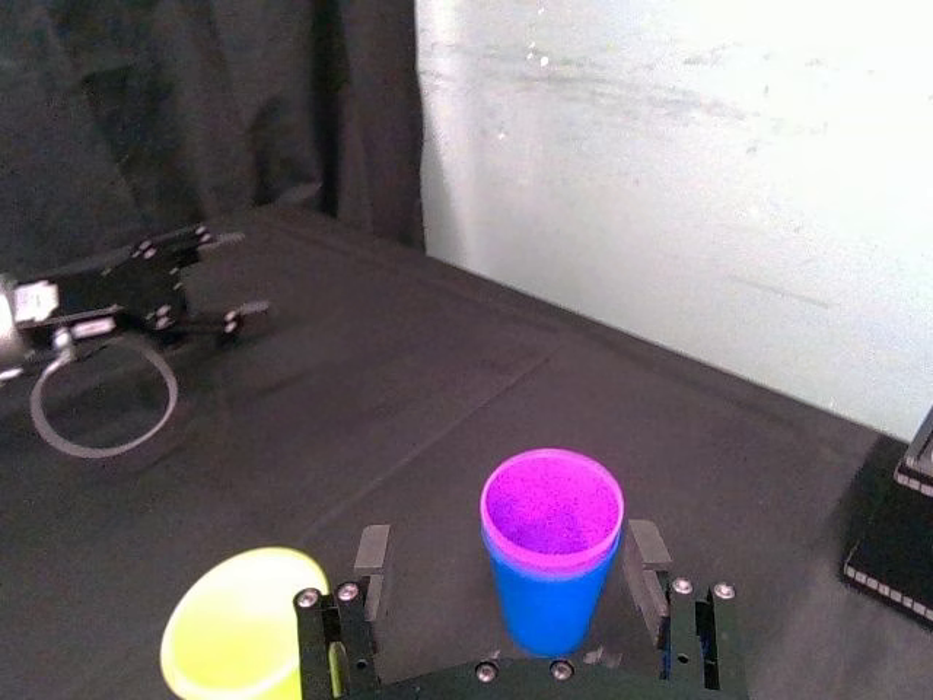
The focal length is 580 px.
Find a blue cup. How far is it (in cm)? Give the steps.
Location: (547, 604)
Edges: (486, 546), (614, 560)
Size in pixels = sqrt((614 - 486)^2 + (560 - 546)^2) = 129 px
Actual size: about 5.7 cm
Depth = focal length * actual size / size in pixels = 580 * 5.7 / 129 = 25.6 cm
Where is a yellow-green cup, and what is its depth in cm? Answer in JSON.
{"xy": [241, 639], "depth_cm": 25.0}
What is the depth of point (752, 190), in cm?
65.8
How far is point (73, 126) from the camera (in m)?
0.699
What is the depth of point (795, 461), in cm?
39.8
